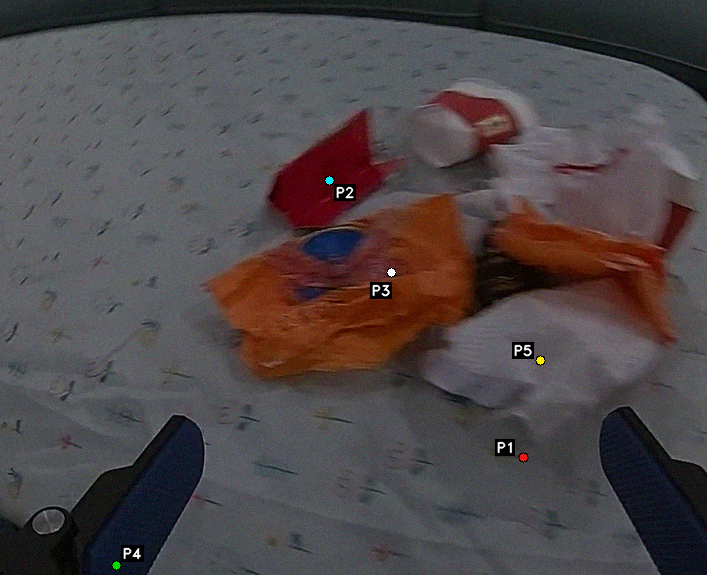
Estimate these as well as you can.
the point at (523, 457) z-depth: 241 mm
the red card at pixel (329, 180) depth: 342 mm
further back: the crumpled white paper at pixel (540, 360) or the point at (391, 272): the point at (391, 272)
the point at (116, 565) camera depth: 72 mm
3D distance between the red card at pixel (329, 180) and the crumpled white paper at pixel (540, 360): 197 mm
